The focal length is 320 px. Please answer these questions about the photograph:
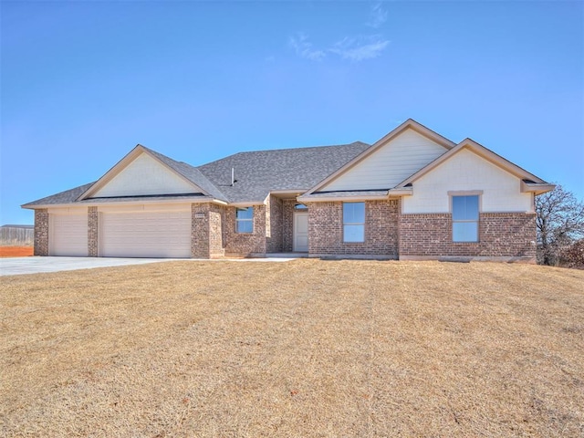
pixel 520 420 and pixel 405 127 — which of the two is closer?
pixel 520 420

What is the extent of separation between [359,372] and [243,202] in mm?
14266

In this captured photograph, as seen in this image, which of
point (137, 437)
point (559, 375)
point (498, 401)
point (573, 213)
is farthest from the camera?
point (573, 213)

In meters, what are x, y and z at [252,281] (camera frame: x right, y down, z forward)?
(-1.08, 1.70, 8.81)

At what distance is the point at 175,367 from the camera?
11.9 feet

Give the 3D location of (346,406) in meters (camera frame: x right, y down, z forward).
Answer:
(0.48, 1.66, 2.87)

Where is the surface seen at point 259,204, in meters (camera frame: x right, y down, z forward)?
(-1.71, -0.75, 17.09)

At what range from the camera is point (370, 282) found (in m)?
8.67

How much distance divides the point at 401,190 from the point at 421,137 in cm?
321

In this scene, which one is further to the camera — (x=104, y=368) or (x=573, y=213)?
(x=573, y=213)

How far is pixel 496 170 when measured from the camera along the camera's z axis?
12.9 m

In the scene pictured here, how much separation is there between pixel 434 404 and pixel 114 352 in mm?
3664

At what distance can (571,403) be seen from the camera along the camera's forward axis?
2979 mm

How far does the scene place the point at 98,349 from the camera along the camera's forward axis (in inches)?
163

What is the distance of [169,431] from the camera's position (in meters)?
2.54

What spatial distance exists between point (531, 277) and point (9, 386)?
11726 mm

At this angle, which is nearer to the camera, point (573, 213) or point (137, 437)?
point (137, 437)

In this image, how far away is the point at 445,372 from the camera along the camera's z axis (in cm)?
352

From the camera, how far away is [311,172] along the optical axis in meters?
19.0

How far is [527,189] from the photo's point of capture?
12.5 meters

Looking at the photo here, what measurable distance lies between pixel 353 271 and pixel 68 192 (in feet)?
62.3

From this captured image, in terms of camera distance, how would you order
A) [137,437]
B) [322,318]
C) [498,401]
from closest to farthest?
[137,437] < [498,401] < [322,318]

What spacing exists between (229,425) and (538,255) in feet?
71.5
